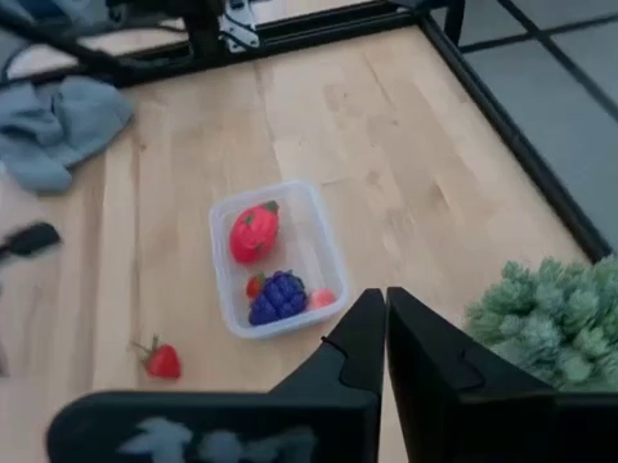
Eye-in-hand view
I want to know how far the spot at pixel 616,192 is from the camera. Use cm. 146
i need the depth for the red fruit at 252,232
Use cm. 46
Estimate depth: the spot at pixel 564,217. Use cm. 46
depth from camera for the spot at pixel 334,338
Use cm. 7
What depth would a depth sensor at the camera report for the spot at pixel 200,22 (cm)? 66
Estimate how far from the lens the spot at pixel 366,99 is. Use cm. 63
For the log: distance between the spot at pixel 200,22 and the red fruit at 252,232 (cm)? 40
